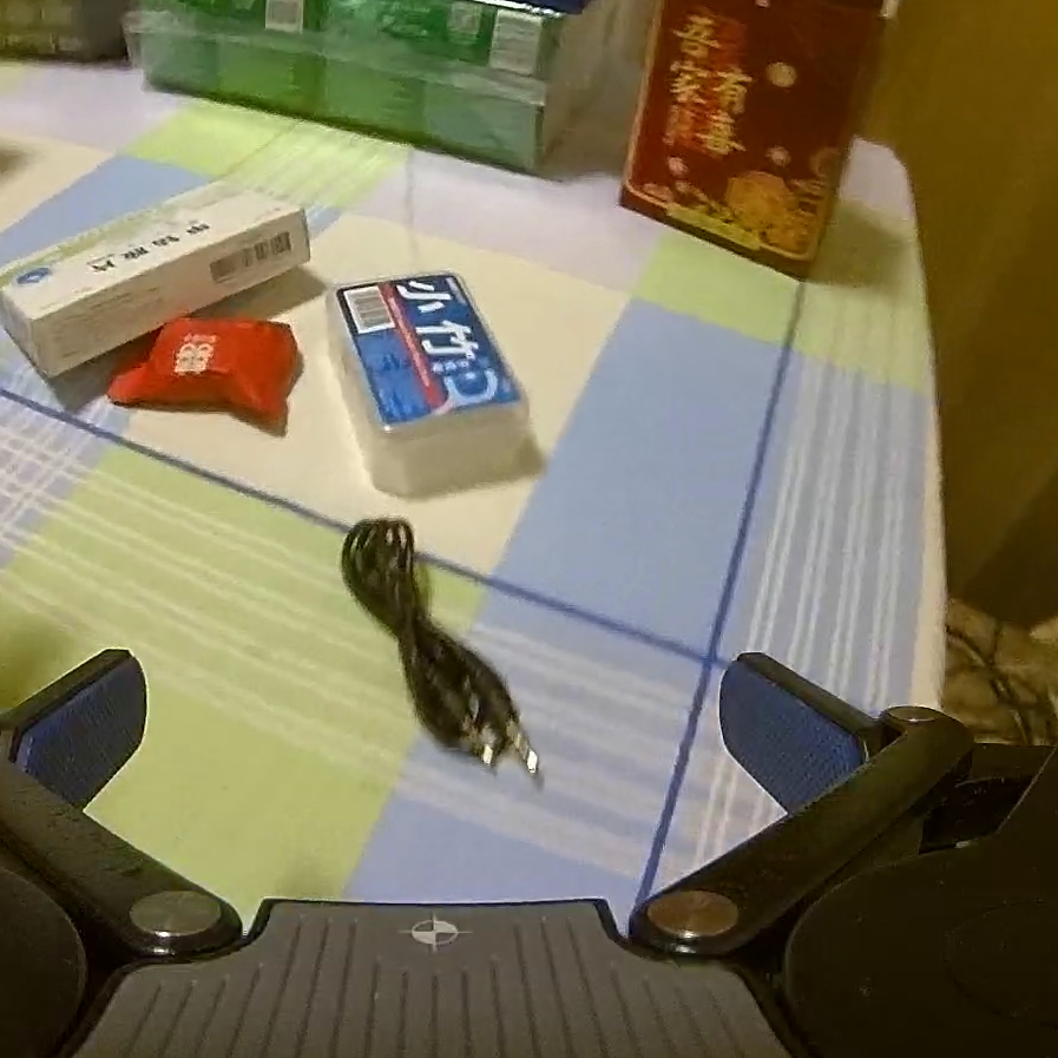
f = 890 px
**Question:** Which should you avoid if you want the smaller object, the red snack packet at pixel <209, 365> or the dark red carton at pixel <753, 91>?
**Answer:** the dark red carton

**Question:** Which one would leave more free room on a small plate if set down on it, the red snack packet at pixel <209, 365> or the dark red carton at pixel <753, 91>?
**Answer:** the red snack packet

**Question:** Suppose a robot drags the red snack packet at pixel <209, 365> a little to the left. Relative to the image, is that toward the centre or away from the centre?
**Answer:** away from the centre

